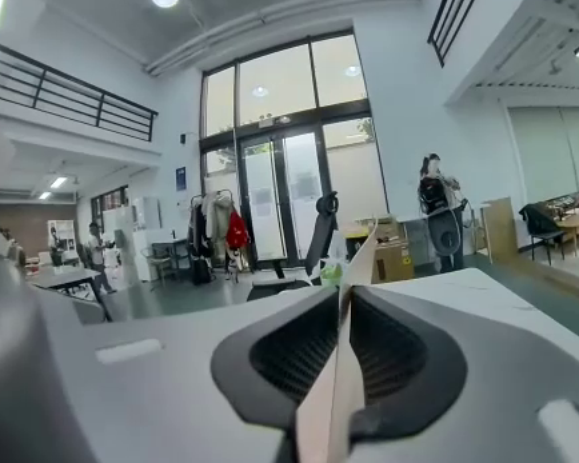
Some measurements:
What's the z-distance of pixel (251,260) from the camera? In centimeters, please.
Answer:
The camera is 368.1 centimeters from pixel (251,260).
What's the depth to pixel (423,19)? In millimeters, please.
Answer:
Maybe 1691 millimeters.
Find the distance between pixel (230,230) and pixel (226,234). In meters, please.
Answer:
0.092 meters or so.
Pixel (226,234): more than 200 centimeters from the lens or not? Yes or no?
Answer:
Yes.
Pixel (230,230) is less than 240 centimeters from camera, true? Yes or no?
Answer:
No.
